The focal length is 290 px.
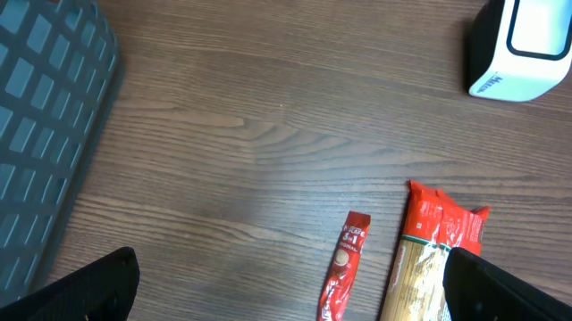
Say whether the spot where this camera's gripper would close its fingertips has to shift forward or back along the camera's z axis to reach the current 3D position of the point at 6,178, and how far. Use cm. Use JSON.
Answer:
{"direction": "forward", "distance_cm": 11.5}

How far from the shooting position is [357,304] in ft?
1.04

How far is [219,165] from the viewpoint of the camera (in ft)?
1.12

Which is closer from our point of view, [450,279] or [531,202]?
[450,279]

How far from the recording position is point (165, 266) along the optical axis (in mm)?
315

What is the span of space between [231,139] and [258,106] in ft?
0.18

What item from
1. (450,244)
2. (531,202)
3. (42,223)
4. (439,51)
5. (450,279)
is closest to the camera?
(450,279)

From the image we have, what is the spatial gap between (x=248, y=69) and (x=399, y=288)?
30.9 centimetres

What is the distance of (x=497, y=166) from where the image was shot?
35.9 cm

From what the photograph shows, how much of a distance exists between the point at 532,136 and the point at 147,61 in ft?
1.65

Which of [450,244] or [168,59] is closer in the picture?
[450,244]

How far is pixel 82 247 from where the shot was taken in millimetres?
315

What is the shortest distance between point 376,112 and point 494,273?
316 mm

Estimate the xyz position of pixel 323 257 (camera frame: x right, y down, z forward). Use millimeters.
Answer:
(40, 107, 325)

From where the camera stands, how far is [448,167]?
0.36 m

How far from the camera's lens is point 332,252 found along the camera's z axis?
327 millimetres

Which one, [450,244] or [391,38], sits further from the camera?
[391,38]

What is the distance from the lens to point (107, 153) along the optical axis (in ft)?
1.11

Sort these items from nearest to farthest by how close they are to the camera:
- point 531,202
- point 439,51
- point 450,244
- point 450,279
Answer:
point 450,279
point 450,244
point 531,202
point 439,51

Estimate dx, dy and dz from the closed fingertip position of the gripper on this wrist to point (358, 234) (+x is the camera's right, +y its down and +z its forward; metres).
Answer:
(0.078, 0.045, 0.220)

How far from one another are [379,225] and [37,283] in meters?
0.36

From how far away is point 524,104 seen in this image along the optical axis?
38.0 cm

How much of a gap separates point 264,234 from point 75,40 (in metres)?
0.26

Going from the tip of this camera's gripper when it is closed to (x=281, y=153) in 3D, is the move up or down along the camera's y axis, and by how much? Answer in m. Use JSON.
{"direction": "up", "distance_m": 0.043}

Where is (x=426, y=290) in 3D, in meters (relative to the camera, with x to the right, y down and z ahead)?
(0.140, 0.130, 0.290)

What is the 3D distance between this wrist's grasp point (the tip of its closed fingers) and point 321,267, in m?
0.24

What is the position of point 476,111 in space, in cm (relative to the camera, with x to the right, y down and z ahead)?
(24.7, -6.6, 37.5)
